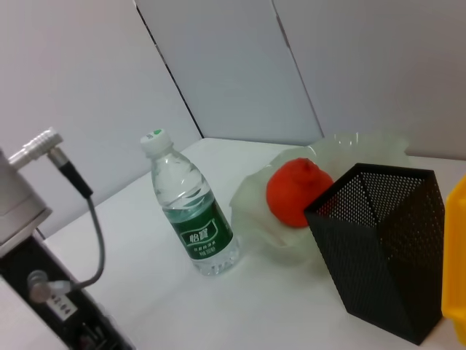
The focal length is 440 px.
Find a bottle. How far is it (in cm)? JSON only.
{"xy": [183, 192], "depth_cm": 47.9}
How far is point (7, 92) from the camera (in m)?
0.824
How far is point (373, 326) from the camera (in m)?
0.362
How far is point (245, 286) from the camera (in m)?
0.479
